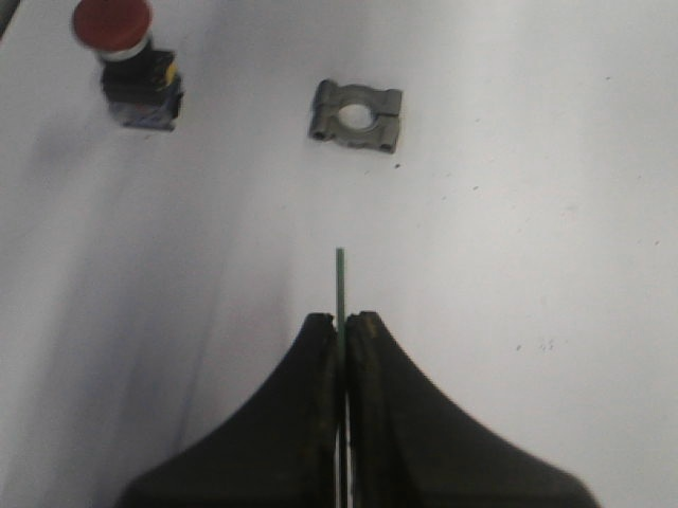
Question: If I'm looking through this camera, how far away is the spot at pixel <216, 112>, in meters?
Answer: Around 0.328 meters.

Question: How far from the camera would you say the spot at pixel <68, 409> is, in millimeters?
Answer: It's roughly 259 millimeters from the lens.

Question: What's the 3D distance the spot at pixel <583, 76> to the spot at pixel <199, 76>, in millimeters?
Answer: roughly 250 millimeters

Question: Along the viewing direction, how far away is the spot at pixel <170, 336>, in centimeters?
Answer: Somewhere near 27.4 centimeters.

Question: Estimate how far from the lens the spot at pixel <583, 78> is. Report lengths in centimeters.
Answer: 34.2 centimeters.

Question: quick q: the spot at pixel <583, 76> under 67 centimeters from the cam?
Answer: Yes

